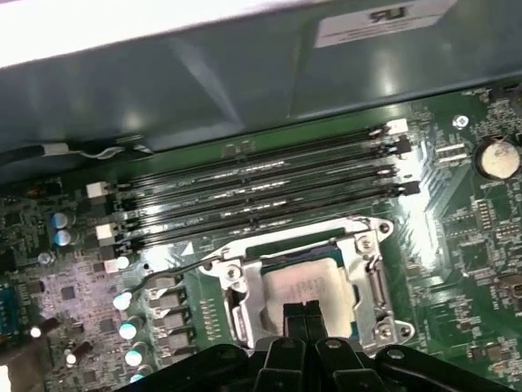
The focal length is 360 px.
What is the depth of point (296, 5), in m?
0.07
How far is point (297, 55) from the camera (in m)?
0.09
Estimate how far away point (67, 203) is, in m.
0.19
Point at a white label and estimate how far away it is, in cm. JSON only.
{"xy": [399, 17], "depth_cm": 7.9}
